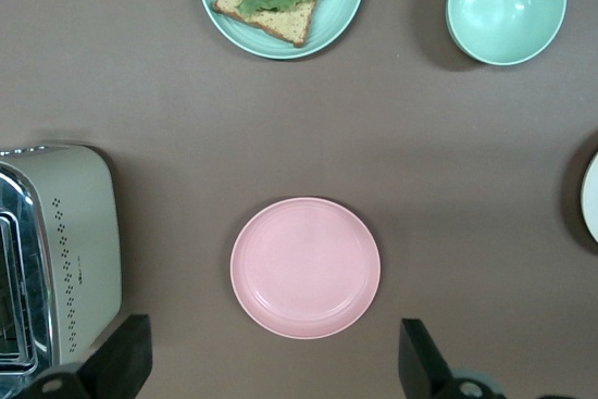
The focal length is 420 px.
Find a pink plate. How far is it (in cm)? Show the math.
Position in the image: (304, 256)
Opposite edges: (231, 268), (380, 268)
Size in the image = 380 - 231 = 149 px
True size: about 20.3 cm
Depth = focal length * true size / size in the image = 420 * 20.3 / 149 = 57.2 cm
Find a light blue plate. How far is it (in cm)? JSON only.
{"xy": [338, 3], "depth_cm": 51.8}
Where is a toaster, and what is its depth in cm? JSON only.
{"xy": [36, 245], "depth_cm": 39.2}
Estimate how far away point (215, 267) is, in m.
0.585
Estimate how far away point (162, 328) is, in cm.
59.9
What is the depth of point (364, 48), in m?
0.534
